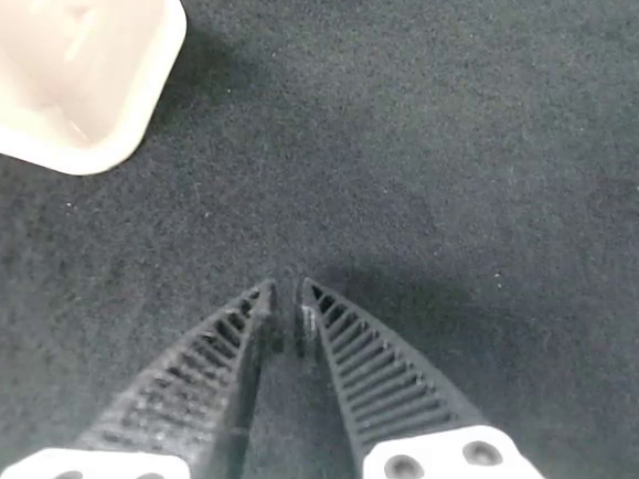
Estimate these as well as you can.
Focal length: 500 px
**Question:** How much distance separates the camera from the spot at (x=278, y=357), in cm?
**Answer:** 13.4 cm

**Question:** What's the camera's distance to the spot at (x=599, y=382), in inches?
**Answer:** 5.5 in

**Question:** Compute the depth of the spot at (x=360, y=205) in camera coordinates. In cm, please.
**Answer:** 15.1 cm

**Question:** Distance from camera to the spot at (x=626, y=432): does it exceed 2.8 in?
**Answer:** yes

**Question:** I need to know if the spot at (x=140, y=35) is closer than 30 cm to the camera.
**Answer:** yes

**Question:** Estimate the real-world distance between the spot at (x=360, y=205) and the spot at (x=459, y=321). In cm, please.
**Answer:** 4.4 cm

